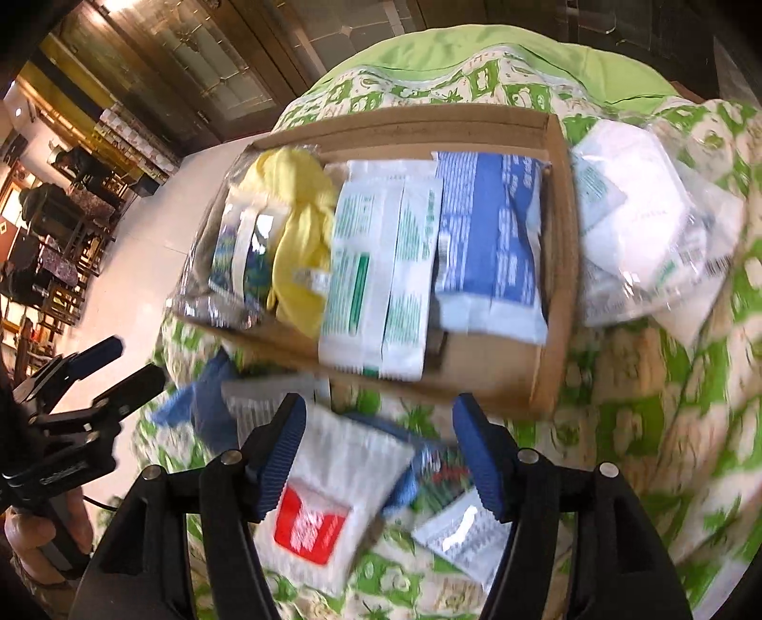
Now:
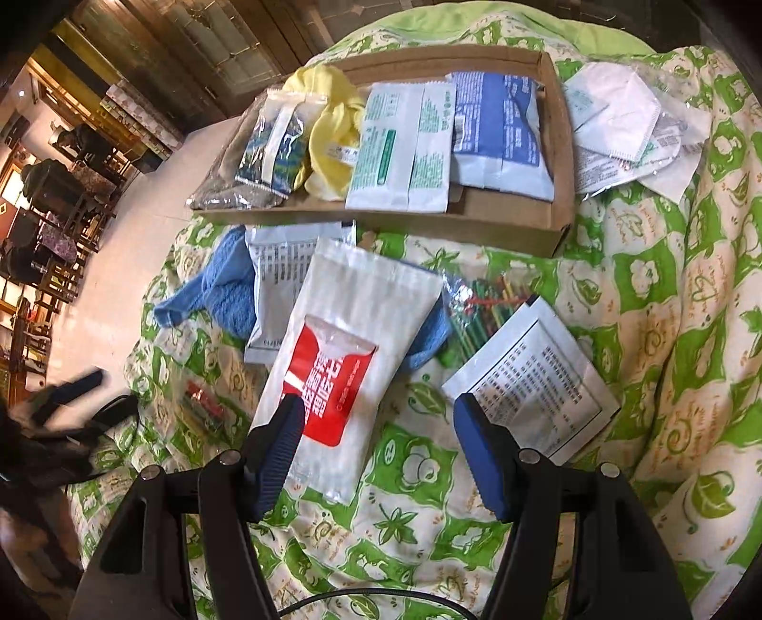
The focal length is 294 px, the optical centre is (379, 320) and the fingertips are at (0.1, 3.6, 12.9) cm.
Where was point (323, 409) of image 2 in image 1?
[311, 545]
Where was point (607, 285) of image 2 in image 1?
[587, 433]
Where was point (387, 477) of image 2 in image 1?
[368, 585]
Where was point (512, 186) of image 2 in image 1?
[500, 328]
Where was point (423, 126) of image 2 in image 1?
[401, 251]
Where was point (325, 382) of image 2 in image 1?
[311, 529]
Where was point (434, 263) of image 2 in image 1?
[409, 421]
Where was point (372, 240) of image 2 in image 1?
[347, 387]
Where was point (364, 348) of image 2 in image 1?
[341, 508]
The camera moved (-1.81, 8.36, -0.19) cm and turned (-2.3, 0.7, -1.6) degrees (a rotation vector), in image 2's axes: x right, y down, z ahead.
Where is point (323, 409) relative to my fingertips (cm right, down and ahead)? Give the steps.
In image 1: (311, 545)
Lens distortion: too large to triangulate
Estimated depth ≈ 14.3 cm
Right of the camera ≈ -2.9 cm
Down from the camera ≈ 4.6 cm
From the fingertips = (right, down, depth) − fingertips = (-2.9, 4.6, 14.3) − (0.1, 3.6, 12.9) = (-3.0, 1.0, 1.4) cm
Is that point where the fingertips would close? maybe
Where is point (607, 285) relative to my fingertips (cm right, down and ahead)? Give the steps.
In image 1: (587, 433)
Lens distortion: too large to triangulate
Estimated depth ≈ 13.4 cm
Right of the camera ≈ 13.4 cm
Down from the camera ≈ -2.0 cm
From the fingertips = (right, down, depth) − fingertips = (13.4, -2.0, 13.4) − (0.1, 3.6, 12.9) = (13.3, -5.6, 0.5) cm
Is that point where the fingertips would close? no
